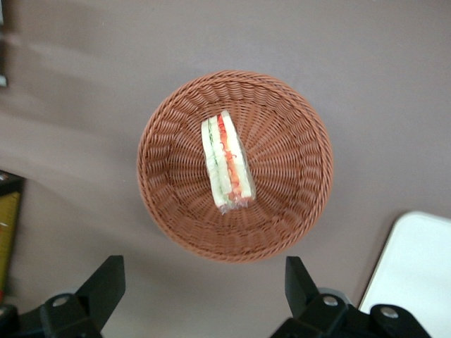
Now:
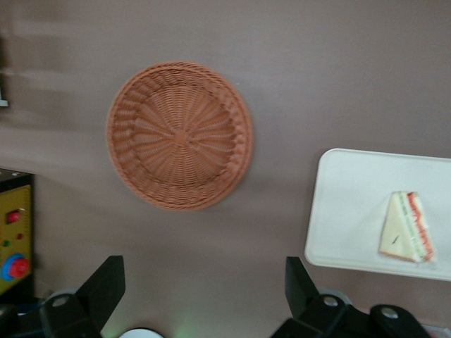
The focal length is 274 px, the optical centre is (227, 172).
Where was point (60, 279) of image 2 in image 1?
hidden
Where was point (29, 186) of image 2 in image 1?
[17, 195]
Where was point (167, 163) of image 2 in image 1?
[207, 196]
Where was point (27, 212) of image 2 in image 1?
[8, 227]
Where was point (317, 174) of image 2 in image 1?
[387, 238]
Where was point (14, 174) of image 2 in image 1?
[1, 179]
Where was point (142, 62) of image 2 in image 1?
[200, 62]
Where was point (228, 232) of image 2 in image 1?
[264, 288]
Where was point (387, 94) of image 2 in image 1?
out of view
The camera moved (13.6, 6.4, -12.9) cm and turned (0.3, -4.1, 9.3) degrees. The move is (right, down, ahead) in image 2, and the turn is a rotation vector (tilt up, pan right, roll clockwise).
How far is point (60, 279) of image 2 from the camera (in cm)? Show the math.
Match in image 1: hidden, so can't triangulate
Depth ~ 68.6 cm
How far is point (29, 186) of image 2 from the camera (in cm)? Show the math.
Match in image 1: (17, 195)
Lens distortion: small
Without the rotation = (17, 195) rotated by (-0.3, 4.1, -9.3) degrees = (52, 226)
Shift in y = 226 - 186 = 40 px
Pixels from centre = 226 - 172 = 54 px
Depth = (focal length * move down - pixels from centre * move ahead) / shift = (274 * 6.4 - 54 * (-12.9)) / 40 = (1753.6 - (-696.6)) / 40 = 2450.2 / 40 = 61.3 cm
